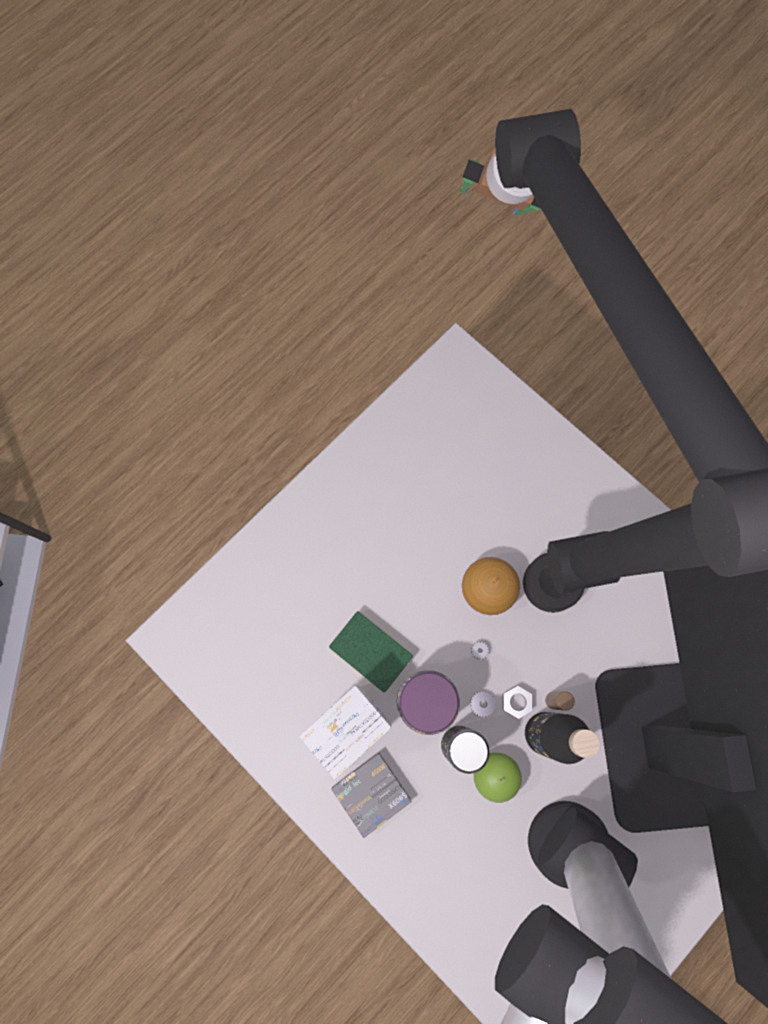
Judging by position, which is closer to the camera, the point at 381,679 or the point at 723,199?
the point at 381,679

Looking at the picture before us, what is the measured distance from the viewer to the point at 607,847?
90.9 centimetres

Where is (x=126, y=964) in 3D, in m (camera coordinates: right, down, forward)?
(-0.530, 0.932, 1.573)

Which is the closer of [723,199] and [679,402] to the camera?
[679,402]

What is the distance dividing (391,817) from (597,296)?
0.753 meters

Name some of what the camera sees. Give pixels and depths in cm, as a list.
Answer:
- nut (526,698): 107.3 cm
- cylinder (560,700): 101.8 cm

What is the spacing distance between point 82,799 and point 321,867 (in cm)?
53.6

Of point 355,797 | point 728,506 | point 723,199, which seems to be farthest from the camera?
point 723,199

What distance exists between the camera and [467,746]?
95.0 centimetres

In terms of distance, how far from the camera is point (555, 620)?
1118mm

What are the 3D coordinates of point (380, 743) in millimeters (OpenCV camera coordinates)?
(-5, 327, 1080)

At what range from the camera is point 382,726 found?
0.934 m

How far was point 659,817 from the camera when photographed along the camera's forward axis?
104.5 cm

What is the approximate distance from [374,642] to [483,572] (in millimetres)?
184

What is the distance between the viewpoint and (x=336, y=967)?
1.568 m

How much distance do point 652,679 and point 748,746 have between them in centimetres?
27.8

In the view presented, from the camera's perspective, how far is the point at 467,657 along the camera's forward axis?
1107 mm

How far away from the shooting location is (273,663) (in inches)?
43.61
